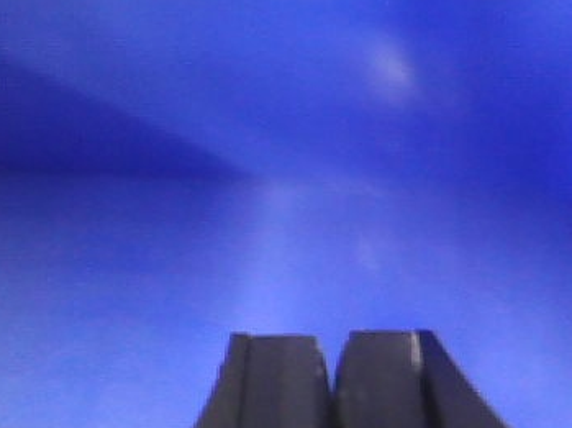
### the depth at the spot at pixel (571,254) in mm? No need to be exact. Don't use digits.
four hundred four millimetres

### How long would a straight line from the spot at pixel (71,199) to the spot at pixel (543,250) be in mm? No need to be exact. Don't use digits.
two hundred seventy millimetres

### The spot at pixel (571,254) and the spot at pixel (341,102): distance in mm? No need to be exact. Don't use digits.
one hundred thirty-nine millimetres

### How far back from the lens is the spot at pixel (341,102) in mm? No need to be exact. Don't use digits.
four hundred four millimetres

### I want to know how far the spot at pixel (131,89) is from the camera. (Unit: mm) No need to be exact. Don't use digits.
four hundred twenty-three millimetres

